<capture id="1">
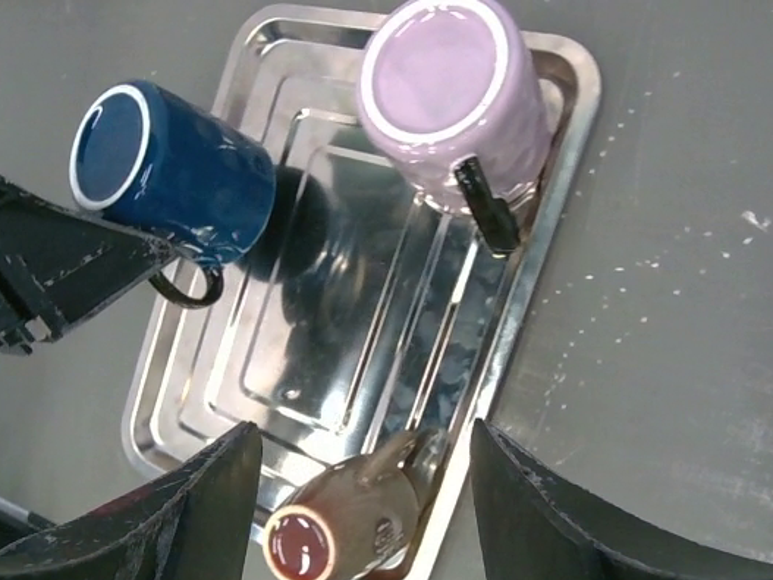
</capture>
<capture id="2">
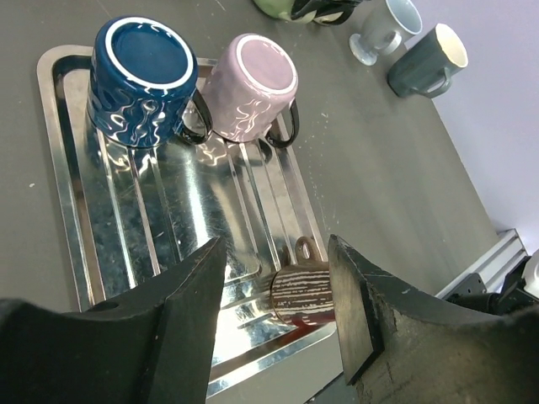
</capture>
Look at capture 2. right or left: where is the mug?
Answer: left
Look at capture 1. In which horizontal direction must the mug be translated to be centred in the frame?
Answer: right
